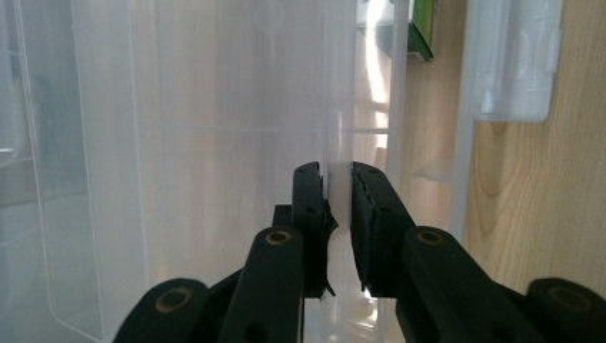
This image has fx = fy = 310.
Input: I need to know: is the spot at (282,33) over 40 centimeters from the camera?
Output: no
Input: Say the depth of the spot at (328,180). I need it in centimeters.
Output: Around 11.4 centimeters.
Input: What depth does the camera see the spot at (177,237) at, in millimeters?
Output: 245 millimeters.
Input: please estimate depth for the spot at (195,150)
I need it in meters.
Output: I'd say 0.223 meters.
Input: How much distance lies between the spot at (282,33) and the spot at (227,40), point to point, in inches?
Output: Close to 1.6 inches.
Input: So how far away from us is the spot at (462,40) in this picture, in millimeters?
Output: I'd say 212 millimeters.
